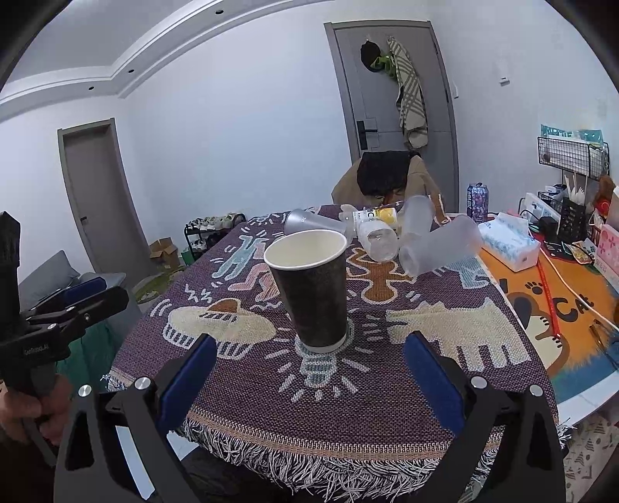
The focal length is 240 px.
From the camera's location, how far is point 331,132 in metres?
1.67

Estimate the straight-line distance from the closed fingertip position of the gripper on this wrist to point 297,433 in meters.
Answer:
0.15

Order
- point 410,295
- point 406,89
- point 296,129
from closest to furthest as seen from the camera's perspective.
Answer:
point 410,295
point 406,89
point 296,129

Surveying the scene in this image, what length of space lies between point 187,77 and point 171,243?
6.225ft

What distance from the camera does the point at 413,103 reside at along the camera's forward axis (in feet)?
4.24

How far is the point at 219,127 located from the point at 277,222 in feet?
5.47

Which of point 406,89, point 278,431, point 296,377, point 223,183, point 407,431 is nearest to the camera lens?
point 407,431

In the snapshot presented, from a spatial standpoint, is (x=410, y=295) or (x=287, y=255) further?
(x=410, y=295)

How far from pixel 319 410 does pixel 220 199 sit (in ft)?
7.38

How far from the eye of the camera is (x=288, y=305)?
0.835ft

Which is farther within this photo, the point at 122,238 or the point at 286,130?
the point at 122,238

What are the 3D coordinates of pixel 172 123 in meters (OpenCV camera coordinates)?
(-1.371, -1.418, 1.780)

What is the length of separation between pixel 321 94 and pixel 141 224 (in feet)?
8.41

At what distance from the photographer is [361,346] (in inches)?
11.19

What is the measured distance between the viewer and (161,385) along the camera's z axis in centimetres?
6.5

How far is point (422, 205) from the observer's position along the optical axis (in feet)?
1.70

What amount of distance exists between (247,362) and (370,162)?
3.679ft

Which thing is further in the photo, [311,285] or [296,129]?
[296,129]

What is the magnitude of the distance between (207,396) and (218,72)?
2.37 metres

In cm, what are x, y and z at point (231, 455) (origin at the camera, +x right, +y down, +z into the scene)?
(-8.0, 19.7, 17.7)

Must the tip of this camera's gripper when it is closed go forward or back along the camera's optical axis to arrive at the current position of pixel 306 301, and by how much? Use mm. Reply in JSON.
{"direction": "forward", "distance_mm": 107}

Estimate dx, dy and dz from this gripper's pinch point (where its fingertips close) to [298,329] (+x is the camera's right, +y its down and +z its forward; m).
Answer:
(-0.014, 0.039, 0.143)

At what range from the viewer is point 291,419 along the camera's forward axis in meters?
0.21

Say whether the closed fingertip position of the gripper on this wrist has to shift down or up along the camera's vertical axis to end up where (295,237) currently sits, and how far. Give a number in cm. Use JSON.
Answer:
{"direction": "up", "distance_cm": 6.9}

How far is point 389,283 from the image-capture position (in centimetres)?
38.9

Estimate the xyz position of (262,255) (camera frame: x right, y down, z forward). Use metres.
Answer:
(-0.118, -0.024, 0.586)

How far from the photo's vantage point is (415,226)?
46.1 cm
